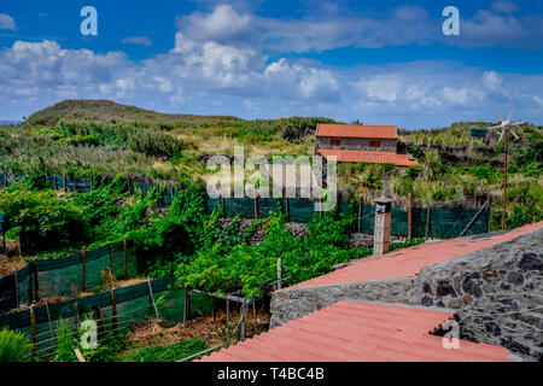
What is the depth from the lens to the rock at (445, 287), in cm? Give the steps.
Opposite edges: (435, 293), (455, 293)
Real span across the view ~ 26.6 cm
Span in the image = 455 - 435 = 20 px
Focal length ~ 380 px
Depth = focal length * real span / span in the image = 380 * 26.6 / 20 = 505.4 cm
